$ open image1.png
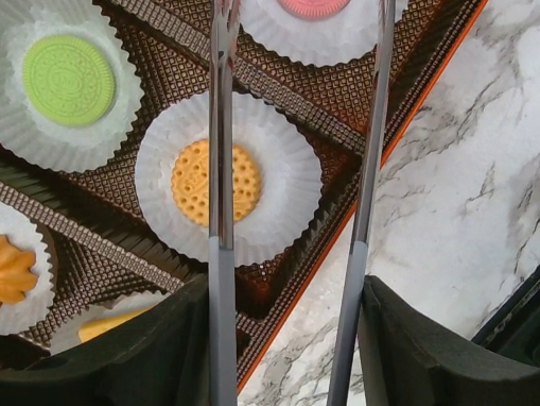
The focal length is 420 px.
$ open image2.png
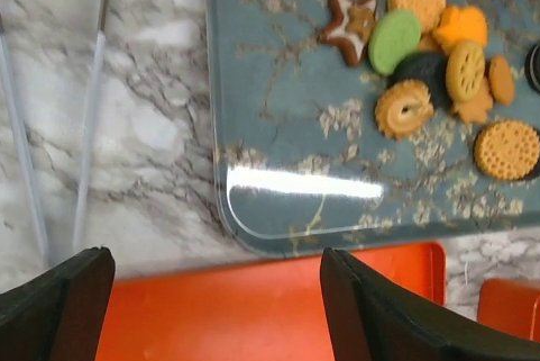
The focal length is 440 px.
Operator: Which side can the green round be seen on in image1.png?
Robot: left
